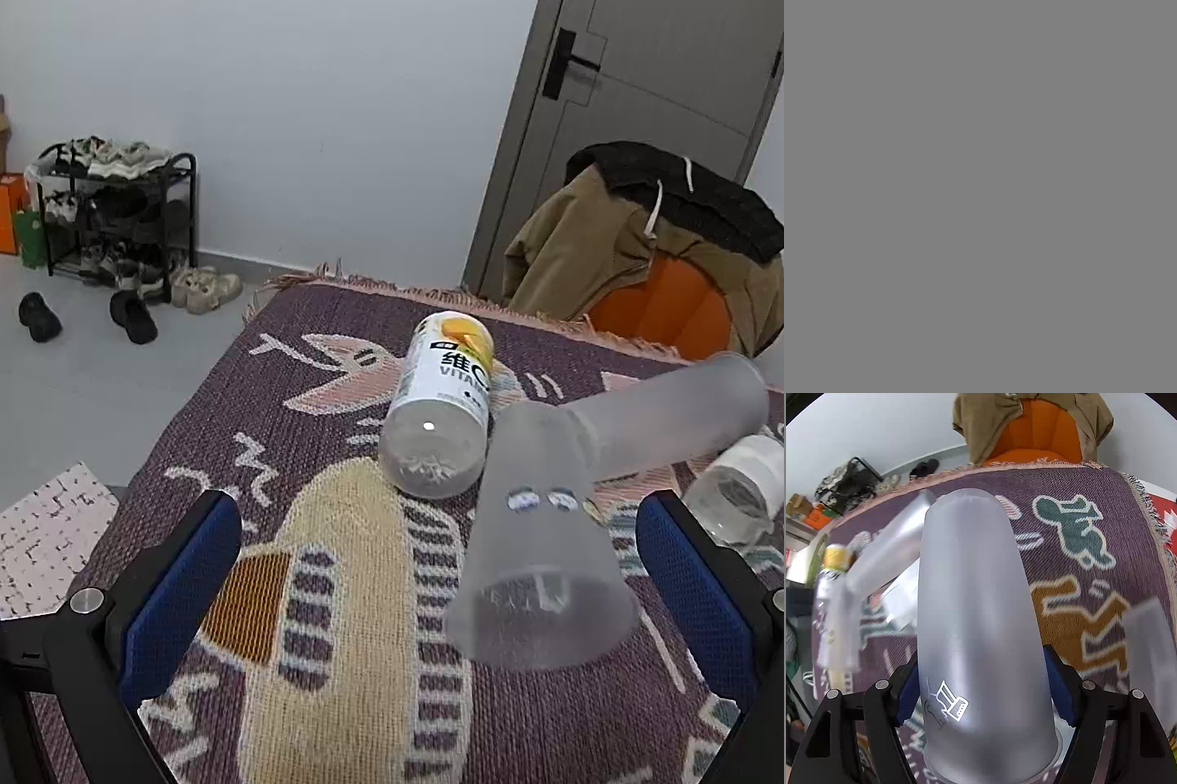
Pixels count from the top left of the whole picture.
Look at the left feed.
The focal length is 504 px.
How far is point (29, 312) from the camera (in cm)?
126.4
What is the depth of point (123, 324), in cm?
142.0
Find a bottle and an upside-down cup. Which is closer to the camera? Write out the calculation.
Bottle: pixel (439, 412), depth ≈ 28.1 cm
Upside-down cup: pixel (536, 568), depth ≈ 18.1 cm
Comparison: 18.1 < 28.1
Closer to the camera: upside-down cup
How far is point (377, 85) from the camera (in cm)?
142.0
